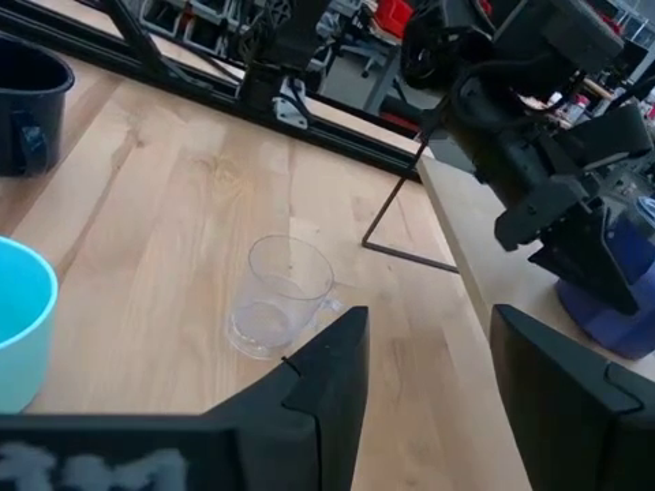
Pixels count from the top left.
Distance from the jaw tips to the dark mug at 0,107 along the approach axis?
0.263 metres
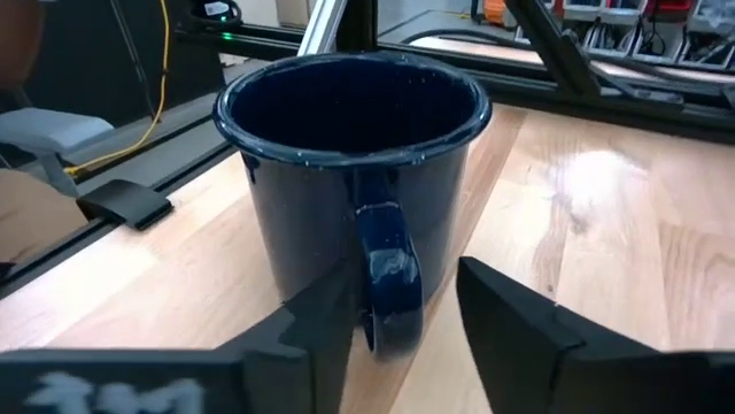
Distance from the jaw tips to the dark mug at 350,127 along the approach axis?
0.088 metres
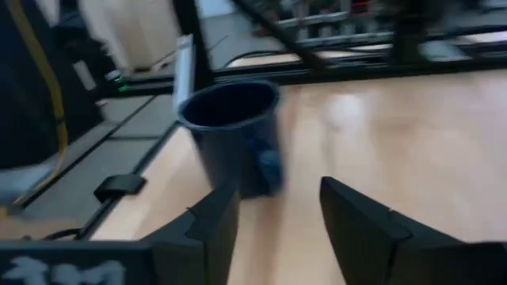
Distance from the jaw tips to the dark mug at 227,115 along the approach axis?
0.176 metres
